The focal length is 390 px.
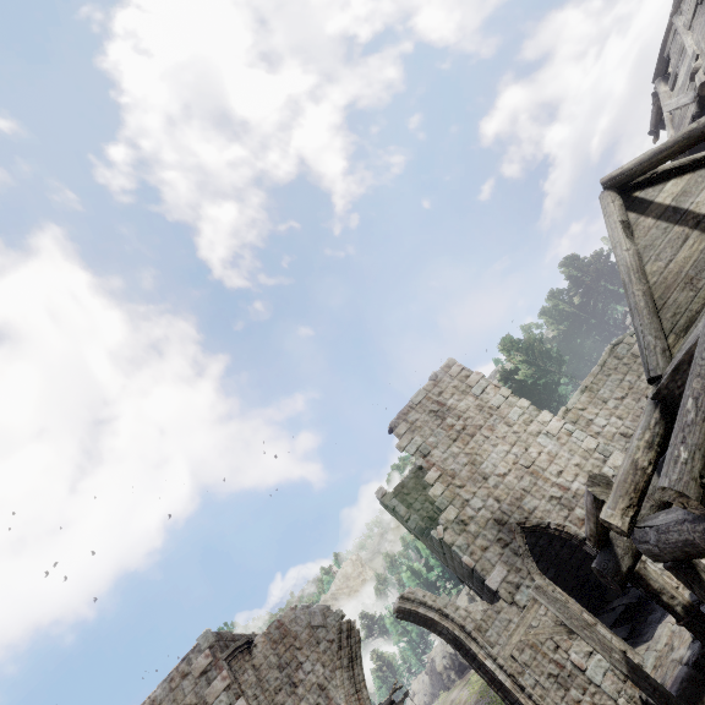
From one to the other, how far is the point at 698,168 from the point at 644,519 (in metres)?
8.80

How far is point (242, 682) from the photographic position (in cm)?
1181

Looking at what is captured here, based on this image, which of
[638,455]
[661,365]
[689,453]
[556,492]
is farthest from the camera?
[556,492]

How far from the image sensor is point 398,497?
64.0ft

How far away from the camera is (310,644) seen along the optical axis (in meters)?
12.1

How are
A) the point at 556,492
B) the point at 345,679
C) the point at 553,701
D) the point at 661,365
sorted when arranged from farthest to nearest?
the point at 556,492
the point at 345,679
the point at 553,701
the point at 661,365

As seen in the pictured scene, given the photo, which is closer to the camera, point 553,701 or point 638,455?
point 638,455

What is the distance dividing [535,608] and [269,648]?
8847 mm

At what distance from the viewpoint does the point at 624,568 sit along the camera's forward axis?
24.1 ft

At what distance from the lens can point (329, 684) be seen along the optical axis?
37.5 ft

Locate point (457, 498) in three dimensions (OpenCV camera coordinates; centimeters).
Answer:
(362, 499, 1351)

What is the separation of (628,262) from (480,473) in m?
8.41

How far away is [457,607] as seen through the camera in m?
11.8

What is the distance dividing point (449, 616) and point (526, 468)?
17.2ft

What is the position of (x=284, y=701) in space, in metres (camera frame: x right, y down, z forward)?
(-1.92, 10.03, 11.47)

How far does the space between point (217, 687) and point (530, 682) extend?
8794mm

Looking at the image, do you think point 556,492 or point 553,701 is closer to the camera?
point 553,701

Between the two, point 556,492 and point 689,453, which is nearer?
point 689,453

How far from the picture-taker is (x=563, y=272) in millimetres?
64224

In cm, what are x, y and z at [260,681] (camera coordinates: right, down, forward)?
(-273, 980, 1190)

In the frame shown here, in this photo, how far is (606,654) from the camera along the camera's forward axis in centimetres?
684

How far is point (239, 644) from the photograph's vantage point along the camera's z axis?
40.8 feet

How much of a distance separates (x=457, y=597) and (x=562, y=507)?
44.8 m
